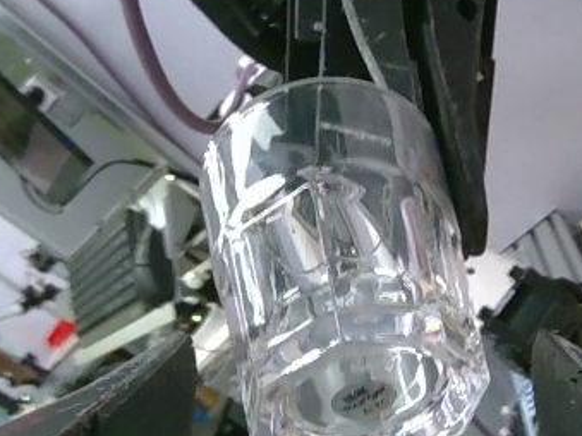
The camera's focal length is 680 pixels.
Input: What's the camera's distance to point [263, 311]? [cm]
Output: 13.6 centimetres
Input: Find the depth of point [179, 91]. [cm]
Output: 84.8 centimetres
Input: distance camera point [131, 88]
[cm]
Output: 85.7 centimetres
